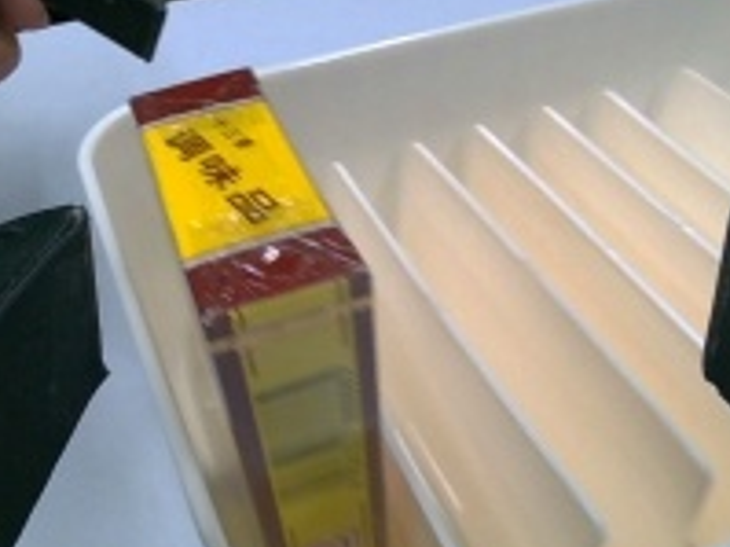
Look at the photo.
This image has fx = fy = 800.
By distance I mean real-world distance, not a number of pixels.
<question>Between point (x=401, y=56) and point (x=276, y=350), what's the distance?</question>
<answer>I'd say 135 millimetres.</answer>
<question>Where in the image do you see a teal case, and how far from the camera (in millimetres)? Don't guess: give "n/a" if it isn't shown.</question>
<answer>n/a</answer>
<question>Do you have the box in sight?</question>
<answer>yes</answer>
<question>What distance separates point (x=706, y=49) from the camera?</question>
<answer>Roughly 266 millimetres.</answer>
